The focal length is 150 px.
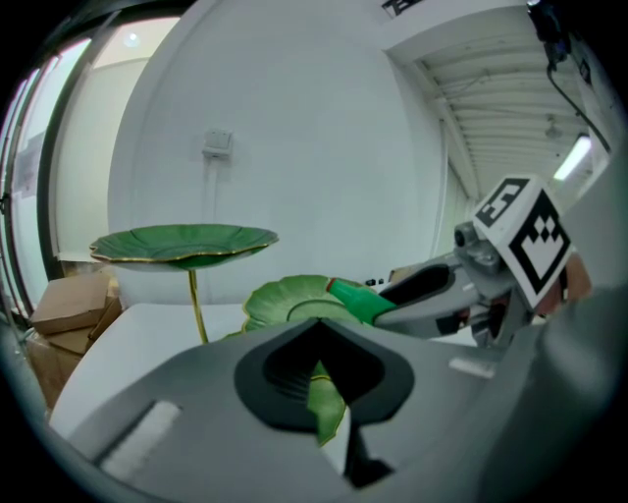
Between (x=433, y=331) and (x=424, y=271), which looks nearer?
(x=433, y=331)

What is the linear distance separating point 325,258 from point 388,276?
1.974ft

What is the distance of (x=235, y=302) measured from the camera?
506 mm

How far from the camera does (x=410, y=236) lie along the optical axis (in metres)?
1.058

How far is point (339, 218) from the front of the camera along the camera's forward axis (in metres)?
0.659

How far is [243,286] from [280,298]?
1.240ft

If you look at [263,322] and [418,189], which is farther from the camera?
[418,189]

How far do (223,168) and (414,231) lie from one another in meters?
1.308

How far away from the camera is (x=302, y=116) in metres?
0.464

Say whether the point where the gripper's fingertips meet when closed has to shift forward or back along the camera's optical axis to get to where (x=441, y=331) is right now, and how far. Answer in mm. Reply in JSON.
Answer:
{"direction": "back", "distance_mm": 18}

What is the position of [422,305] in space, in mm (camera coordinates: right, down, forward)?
(93, 50, 108)

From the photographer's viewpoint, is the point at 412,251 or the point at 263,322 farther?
the point at 412,251

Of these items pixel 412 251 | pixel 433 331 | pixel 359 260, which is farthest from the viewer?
pixel 412 251

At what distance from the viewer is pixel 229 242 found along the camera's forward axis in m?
0.168

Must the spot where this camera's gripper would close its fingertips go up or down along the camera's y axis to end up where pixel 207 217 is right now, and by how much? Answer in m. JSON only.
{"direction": "up", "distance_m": 0.148}

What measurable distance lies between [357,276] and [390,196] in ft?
1.696

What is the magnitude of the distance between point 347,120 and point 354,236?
568mm

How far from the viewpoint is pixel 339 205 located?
25.38 inches

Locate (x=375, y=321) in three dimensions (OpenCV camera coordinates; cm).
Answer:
(6.0, 7.5, 13.4)

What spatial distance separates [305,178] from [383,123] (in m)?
0.645

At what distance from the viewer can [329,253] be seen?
2.214ft

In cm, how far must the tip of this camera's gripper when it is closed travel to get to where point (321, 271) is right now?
56.9

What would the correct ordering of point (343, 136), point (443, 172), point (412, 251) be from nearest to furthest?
point (343, 136) → point (412, 251) → point (443, 172)

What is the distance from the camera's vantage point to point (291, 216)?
54.8 centimetres

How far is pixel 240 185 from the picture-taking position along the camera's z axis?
0.436 meters

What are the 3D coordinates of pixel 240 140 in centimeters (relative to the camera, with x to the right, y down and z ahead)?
(-24.6, -35.0, 39.6)

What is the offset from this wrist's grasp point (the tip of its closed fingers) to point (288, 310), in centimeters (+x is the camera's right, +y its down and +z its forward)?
(-4.5, 3.4, 8.3)
